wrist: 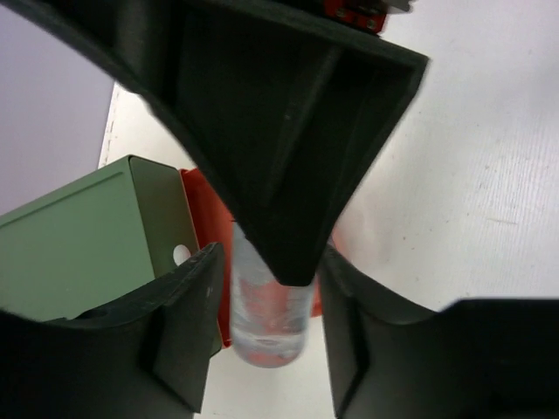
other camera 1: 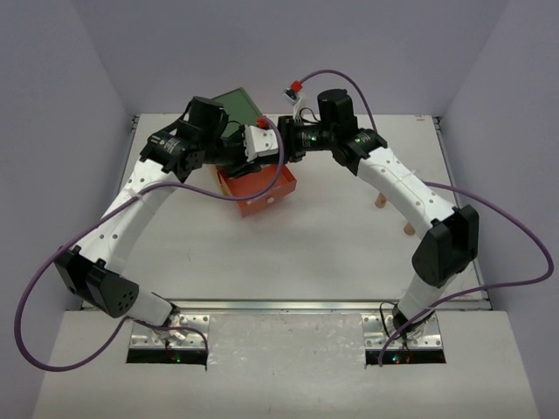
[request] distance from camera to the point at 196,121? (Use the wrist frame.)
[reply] That's 3.2 in.
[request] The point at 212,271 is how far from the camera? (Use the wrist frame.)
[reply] About 5.1 in.
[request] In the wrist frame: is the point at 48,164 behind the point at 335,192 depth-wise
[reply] yes
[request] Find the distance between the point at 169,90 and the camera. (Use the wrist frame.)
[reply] Roughly 2.9 in from the viewpoint.
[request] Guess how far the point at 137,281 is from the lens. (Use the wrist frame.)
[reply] Close to 10.9 in.
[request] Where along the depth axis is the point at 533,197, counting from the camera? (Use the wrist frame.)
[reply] 14.6 in.
